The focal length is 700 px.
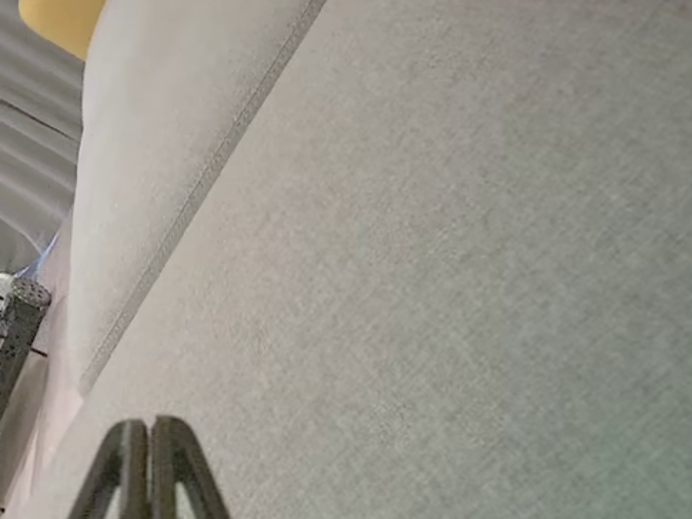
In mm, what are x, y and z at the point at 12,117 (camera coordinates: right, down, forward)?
(-1756, -787, 3568)

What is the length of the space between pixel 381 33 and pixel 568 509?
24.3 centimetres

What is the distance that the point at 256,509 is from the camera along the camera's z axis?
26.2cm

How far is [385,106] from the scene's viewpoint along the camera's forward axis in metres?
0.32

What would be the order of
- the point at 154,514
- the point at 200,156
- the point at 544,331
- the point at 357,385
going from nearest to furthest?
1. the point at 154,514
2. the point at 544,331
3. the point at 357,385
4. the point at 200,156

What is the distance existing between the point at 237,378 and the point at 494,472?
0.14 meters

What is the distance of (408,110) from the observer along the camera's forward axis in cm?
30.3

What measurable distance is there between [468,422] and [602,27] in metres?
0.12

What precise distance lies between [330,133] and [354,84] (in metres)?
0.03

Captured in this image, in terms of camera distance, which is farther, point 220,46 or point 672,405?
point 220,46

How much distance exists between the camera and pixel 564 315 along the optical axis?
0.675 feet

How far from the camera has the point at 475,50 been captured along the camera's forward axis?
0.28 m

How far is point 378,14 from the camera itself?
14.67 inches

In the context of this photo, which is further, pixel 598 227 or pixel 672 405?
pixel 598 227

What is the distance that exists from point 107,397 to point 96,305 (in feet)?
1.08

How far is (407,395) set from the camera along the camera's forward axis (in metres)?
0.23

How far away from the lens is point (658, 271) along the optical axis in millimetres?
193

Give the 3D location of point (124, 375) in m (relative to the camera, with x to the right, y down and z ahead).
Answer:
(-0.142, 0.077, 0.448)

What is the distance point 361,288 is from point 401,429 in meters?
0.06

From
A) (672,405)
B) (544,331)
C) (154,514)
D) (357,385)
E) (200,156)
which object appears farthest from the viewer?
(200,156)

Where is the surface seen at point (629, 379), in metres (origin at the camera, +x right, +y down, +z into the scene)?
(0.064, 0.029, 0.187)

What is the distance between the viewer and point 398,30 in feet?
1.12

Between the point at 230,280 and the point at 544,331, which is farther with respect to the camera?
the point at 230,280
